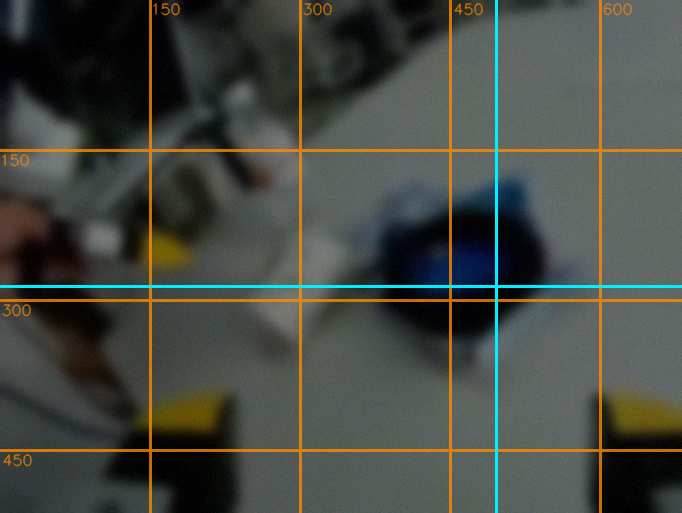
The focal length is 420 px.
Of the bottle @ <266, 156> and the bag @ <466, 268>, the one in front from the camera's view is the bag.
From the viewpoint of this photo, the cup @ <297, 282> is 31 cm away.
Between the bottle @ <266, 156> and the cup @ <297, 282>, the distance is 16 cm.
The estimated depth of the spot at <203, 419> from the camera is 10 cm.
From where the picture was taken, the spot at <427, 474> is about 20 cm away.
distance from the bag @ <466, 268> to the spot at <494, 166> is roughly 17 cm
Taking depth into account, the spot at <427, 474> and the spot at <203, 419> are 15 cm apart.
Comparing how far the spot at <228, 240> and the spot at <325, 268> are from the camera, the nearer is the spot at <325, 268>.
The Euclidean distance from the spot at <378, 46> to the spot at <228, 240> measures 300 cm.
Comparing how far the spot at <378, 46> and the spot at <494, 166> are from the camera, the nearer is the spot at <494, 166>.
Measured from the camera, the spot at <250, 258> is 48 cm away.
